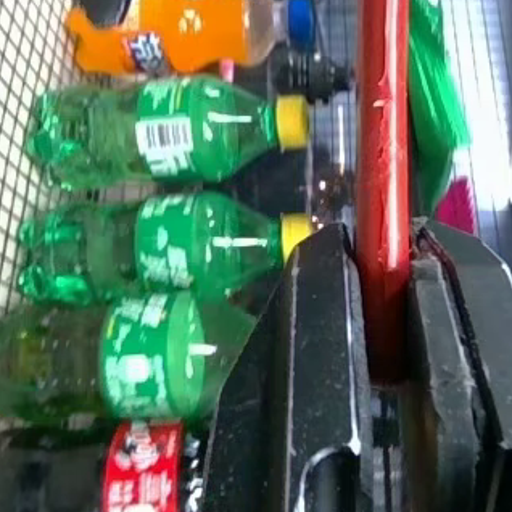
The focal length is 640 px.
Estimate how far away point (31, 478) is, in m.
0.28
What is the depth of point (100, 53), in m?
0.41
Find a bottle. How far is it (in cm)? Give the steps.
Pixel: (174, 129)
Edges: (25, 138), (308, 123)
Apparent span = √((308 - 25)² + (138 - 123)²) = 283 px
Actual span ≈ 15.9 cm
Distance = focal length × actual span / apparent span = 640 × 15.9 / 283 = 36.0 cm
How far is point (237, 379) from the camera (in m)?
0.07
